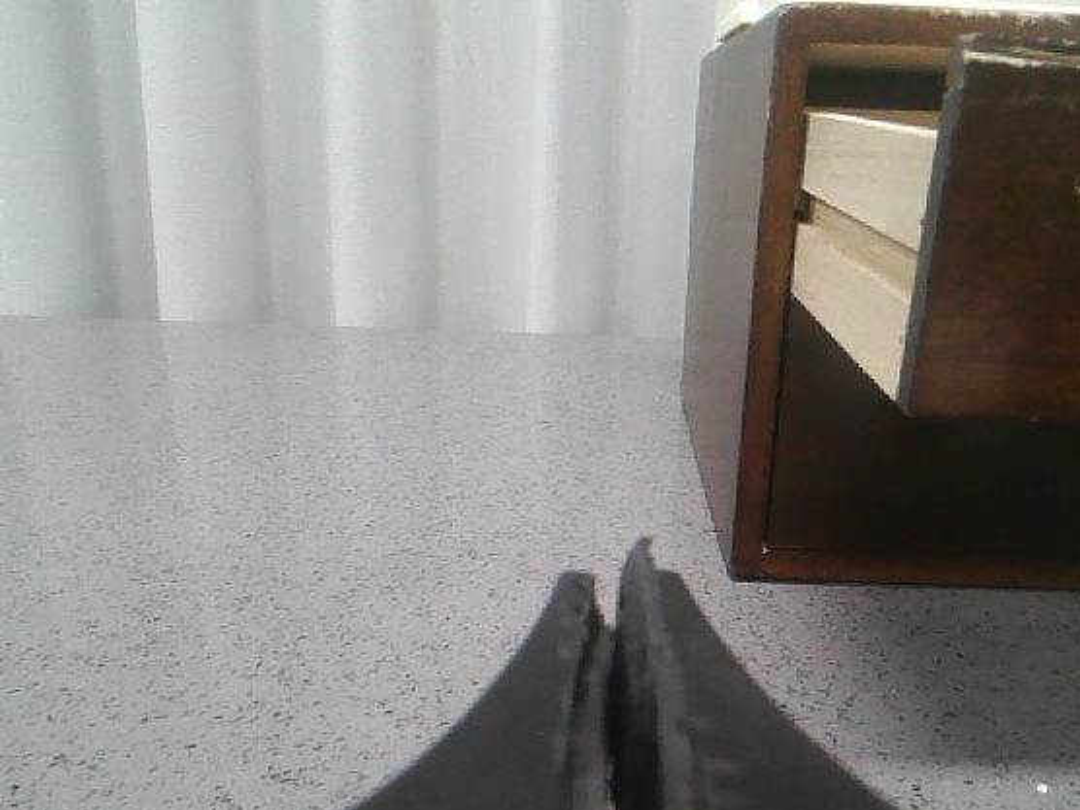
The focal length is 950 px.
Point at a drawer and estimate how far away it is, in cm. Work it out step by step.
Location: (1020, 251)
Edge pixels: (1014, 416), (1026, 41)
Size in pixels = √((1026 - 1014)² + (416 - 41)²) = 375 px
True size ≈ 7.8 cm
Distance = focal length · true size / size in pixels = 950 · 7.8 / 375 = 19.8 cm
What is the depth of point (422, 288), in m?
0.782
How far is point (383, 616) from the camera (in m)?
0.343
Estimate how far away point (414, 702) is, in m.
0.293
